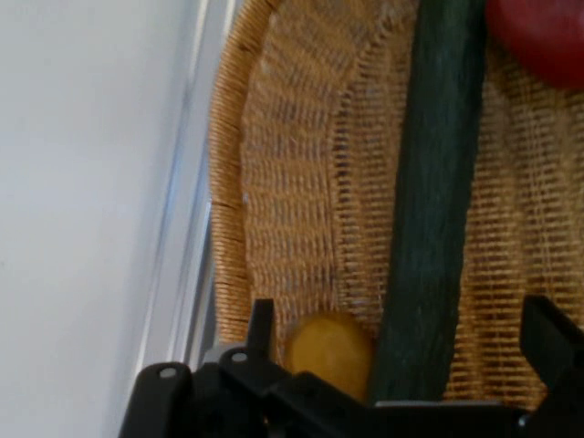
How far does the camera sit from pixel x=333, y=25 (meters)? Leave out the unit.
0.353

Can you measure pixel x=54, y=107 to pixel x=333, y=25 (meters)? Leave out the unit.
0.214

Distance to pixel x=54, y=107 exceeds distance to pixel x=307, y=249 by how much (meters)? Leave out the unit.
0.070

Say which is more distant from the camera: pixel x=556, y=159 or pixel x=19, y=291.
pixel x=19, y=291

Would you say pixel x=337, y=77 sits under 0.15 m away from the camera? Answer yes or no.
no

the camera and pixel x=223, y=244 less than 0.4 m apart? Answer yes or no.
yes

Distance from pixel x=19, y=291 to pixel x=223, y=244 (meters)? Leave out the unit.
0.186

